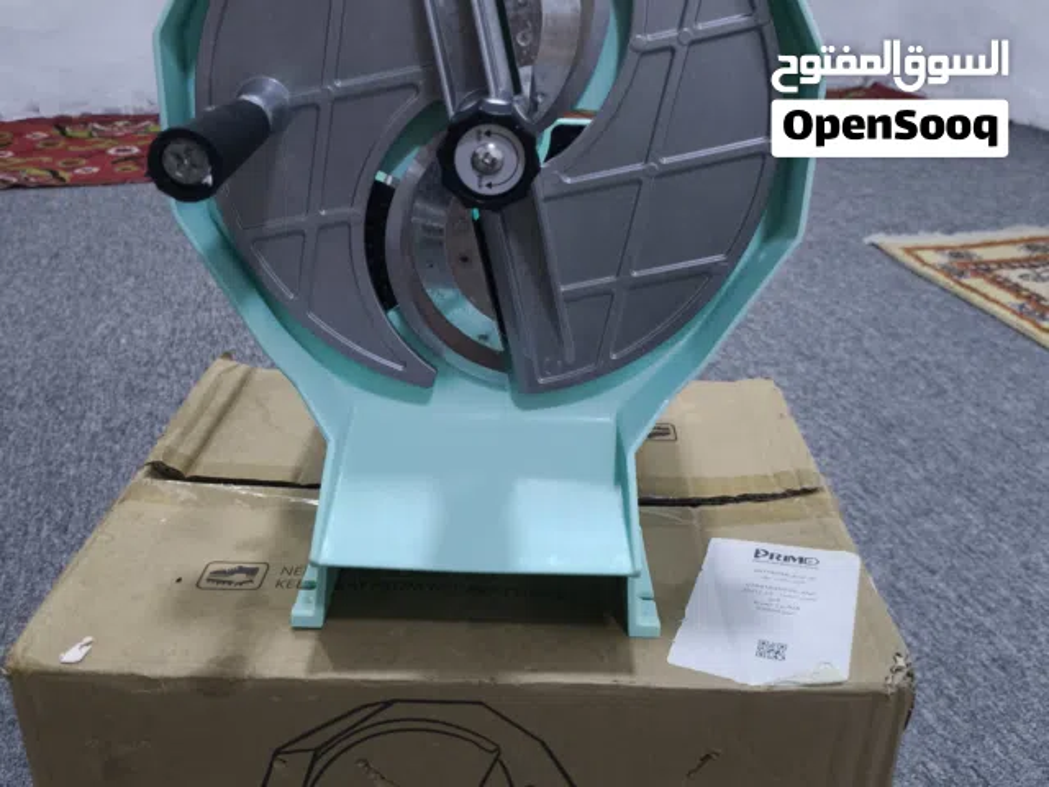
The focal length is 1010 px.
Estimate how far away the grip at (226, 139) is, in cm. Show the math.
Edges: (271, 77), (161, 191)
Real size ≈ 6.4 cm
Size in the image = sqrt((271 - 161)^2 + (191 - 77)^2) = 158 px
Distance from the camera = focal length * real size / size in the image = 1010 * 6.4 / 158 = 40.9 cm
